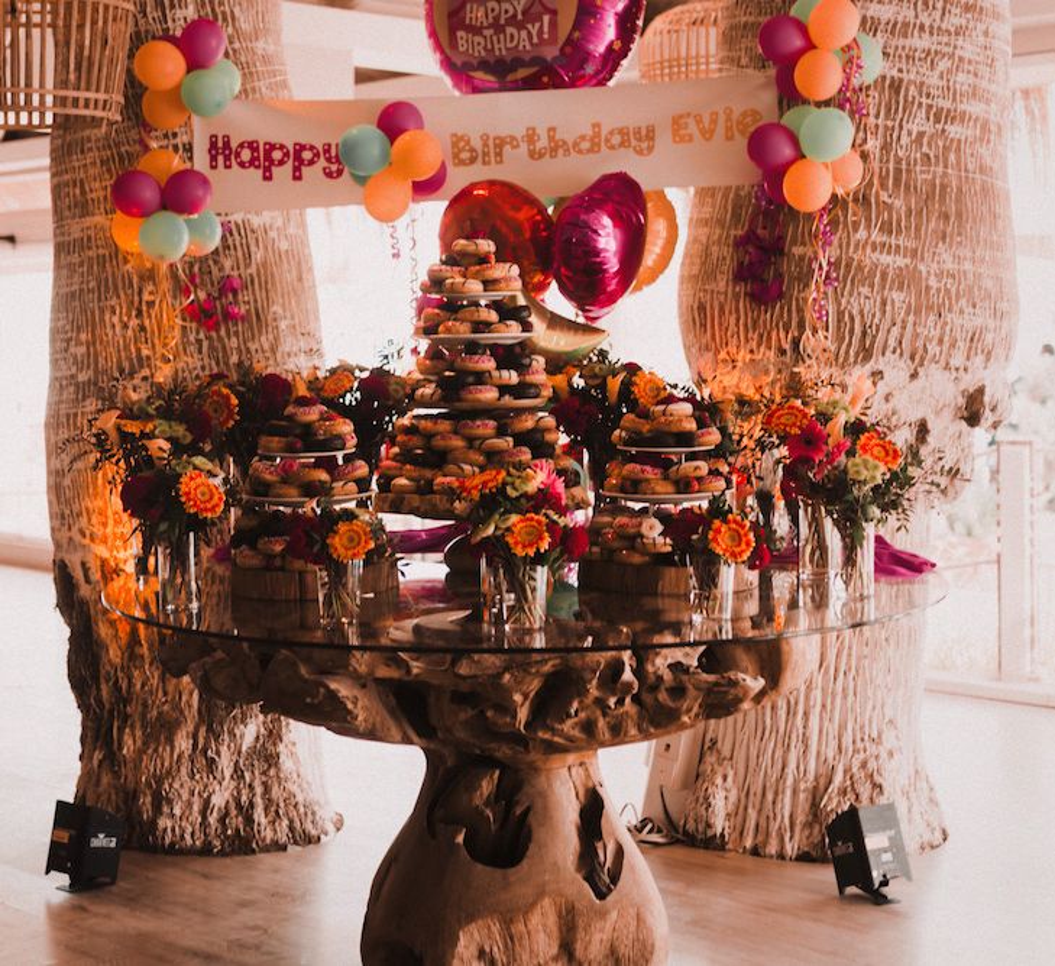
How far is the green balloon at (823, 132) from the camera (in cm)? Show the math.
Endpoints: (798, 135), (854, 135)
Real span: about 14.6 cm
Span in the image = 854 - 798 = 56 px
Focal length: about 1630 px
Depth = focal length * real span / span in the image = 1630 * 14.6 / 56 = 425.0 cm
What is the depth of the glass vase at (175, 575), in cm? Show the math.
Endpoints: (186, 533), (191, 620)
Real span: about 18.6 cm
Span in the image = sqrt((191 - 186)^2 + (620 - 533)^2) = 87 px
Depth = focal length * real span / span in the image = 1630 * 18.6 / 87 = 348.5 cm
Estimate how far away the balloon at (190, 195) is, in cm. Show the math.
Endpoints: (161, 192), (212, 192)
Real span: about 13.9 cm
Span in the image = 212 - 161 = 51 px
Depth = focal length * real span / span in the image = 1630 * 13.9 / 51 = 444.3 cm
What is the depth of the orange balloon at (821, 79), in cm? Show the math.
Endpoints: (817, 49), (817, 102)
Real span: about 13.7 cm
Span in the image = 102 - 49 = 53 px
Depth = focal length * real span / span in the image = 1630 * 13.7 / 53 = 421.3 cm
